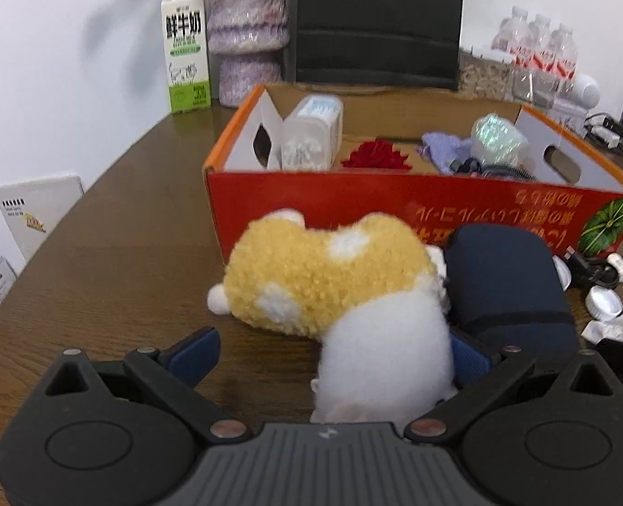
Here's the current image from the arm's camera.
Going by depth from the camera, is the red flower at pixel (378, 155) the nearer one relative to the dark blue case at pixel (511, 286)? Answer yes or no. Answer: No.
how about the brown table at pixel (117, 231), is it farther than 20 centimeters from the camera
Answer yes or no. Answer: Yes.
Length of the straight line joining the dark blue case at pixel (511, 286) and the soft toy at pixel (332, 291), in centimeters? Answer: 9.1
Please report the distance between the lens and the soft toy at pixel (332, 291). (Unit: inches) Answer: 5.3
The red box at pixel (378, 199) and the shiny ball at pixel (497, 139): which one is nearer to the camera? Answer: red box
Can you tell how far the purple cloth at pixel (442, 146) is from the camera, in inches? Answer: 13.8
